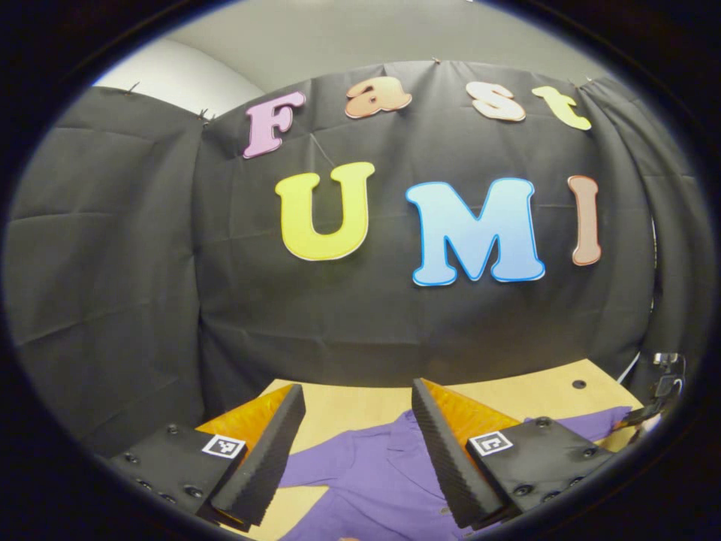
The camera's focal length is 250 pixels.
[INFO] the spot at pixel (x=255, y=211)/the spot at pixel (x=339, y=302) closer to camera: the spot at pixel (x=339, y=302)
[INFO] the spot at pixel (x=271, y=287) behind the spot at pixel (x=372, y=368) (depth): 0.137 meters
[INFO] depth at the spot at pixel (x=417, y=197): 0.682 meters
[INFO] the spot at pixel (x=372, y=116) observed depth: 0.751 meters
